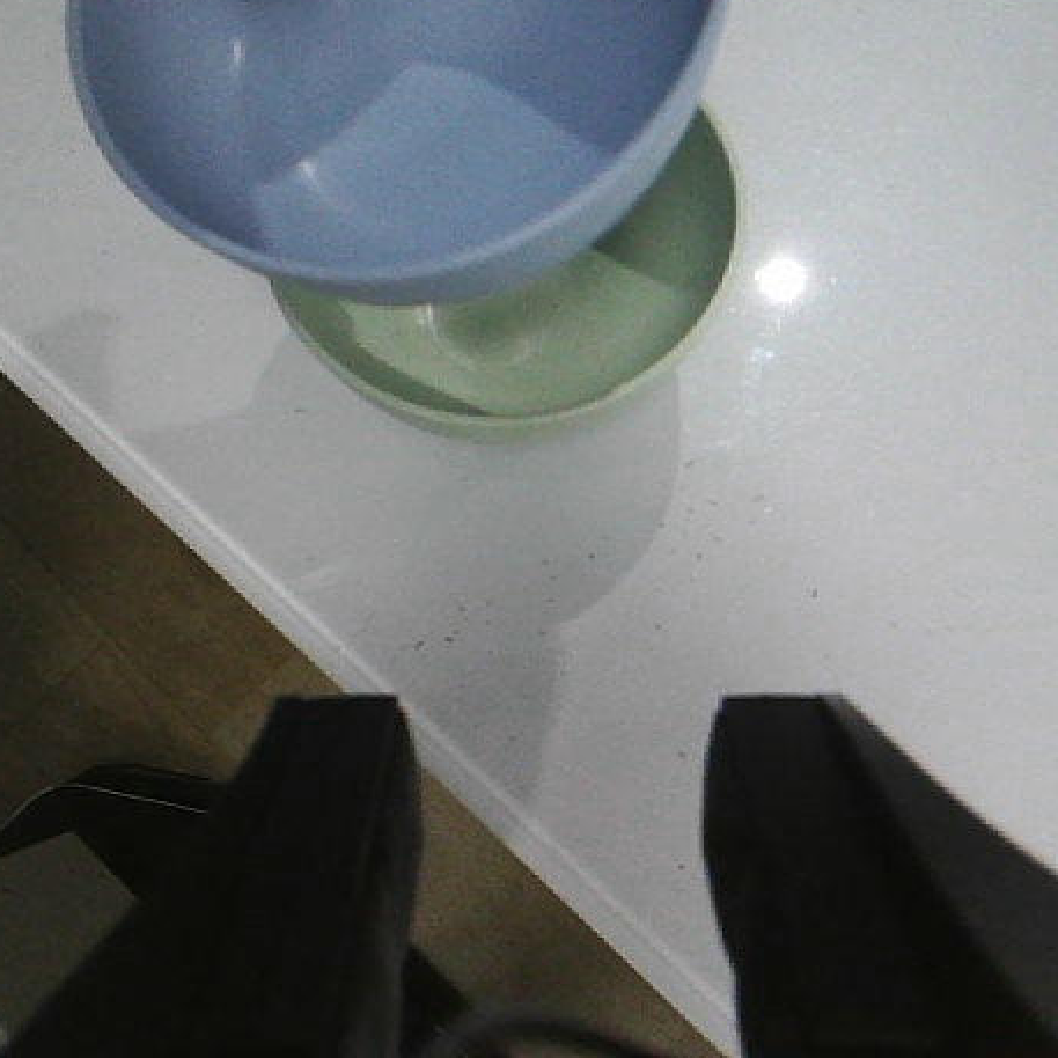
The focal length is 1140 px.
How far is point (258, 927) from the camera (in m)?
0.078
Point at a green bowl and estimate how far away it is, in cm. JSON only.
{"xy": [538, 353], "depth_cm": 35.4}
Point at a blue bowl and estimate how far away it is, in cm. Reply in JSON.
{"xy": [394, 126], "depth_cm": 31.1}
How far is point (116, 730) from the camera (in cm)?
120.1
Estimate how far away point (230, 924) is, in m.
0.079
